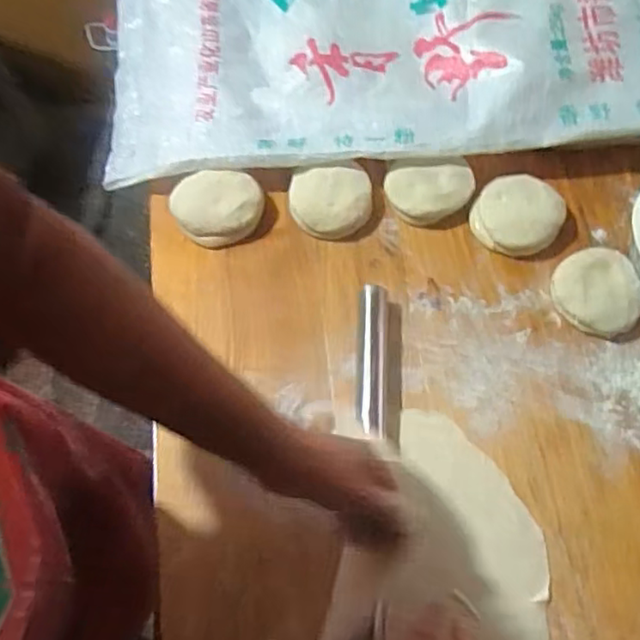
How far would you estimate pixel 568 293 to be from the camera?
0.665 meters

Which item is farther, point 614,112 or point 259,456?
point 614,112

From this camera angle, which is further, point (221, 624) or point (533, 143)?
point (533, 143)

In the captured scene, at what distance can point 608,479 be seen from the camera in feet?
2.006

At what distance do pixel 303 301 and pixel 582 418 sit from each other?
0.322 meters

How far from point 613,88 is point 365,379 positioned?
0.455m

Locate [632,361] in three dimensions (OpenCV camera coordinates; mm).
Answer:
(335, 44, 652)

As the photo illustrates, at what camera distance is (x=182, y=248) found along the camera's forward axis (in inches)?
28.87

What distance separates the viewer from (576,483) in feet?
1.996

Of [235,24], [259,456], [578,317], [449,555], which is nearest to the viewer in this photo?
[259,456]

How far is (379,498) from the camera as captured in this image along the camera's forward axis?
46.1cm

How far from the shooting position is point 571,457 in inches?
24.33

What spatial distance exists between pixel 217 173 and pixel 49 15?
129.3 centimetres

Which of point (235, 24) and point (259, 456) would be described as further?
point (235, 24)

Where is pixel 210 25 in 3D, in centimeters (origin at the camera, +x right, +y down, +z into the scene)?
(-14.2, -38.2, 82.1)

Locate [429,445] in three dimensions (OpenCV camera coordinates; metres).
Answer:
(0.109, 0.125, 0.618)

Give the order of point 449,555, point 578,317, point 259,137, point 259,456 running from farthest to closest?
point 259,137 > point 578,317 > point 449,555 > point 259,456

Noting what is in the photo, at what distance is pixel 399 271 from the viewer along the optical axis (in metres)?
0.713

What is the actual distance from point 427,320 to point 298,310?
0.143m

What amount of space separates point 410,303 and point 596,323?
0.200m

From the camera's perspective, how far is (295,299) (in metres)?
0.703

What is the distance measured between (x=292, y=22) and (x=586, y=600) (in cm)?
74.9

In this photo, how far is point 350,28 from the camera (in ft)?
2.677
